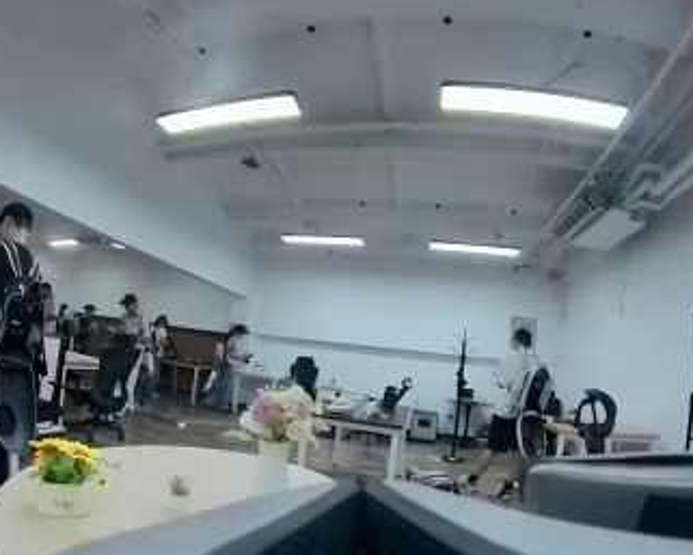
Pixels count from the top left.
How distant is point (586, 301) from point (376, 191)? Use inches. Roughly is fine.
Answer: ~135 in
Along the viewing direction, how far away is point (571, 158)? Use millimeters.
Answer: ~2823 mm
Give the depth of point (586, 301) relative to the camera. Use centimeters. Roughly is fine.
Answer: ~408 cm
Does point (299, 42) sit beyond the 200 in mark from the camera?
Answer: No
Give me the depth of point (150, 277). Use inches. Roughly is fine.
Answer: ~198 in
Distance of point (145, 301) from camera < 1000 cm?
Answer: Yes
